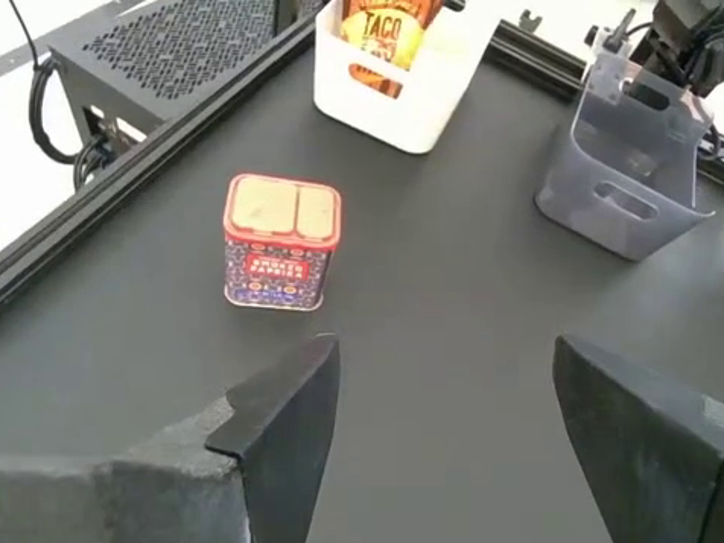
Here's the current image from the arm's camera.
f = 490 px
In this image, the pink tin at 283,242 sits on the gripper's left.
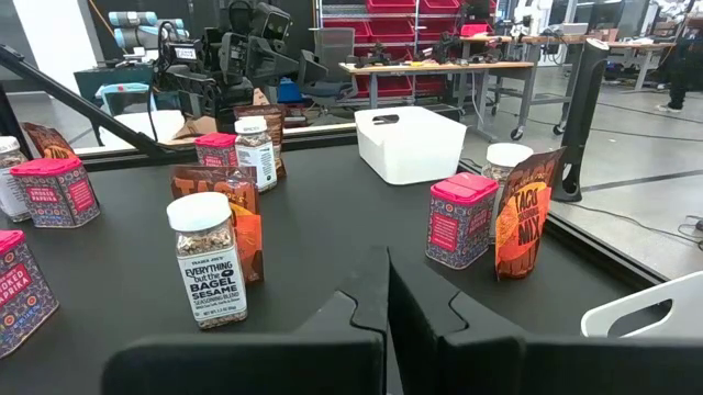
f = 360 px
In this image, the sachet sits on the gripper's right.
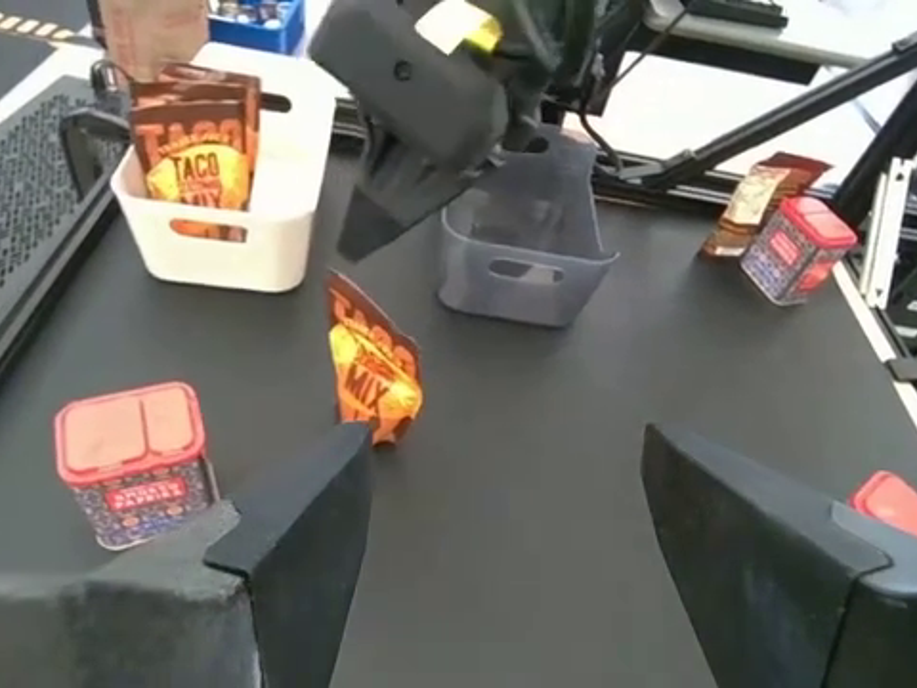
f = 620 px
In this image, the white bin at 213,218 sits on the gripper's left.
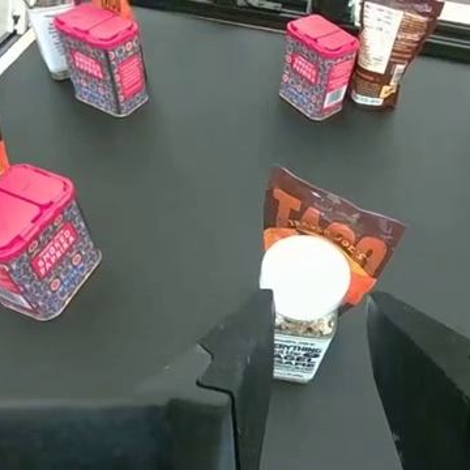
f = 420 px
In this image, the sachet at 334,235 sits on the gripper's right.
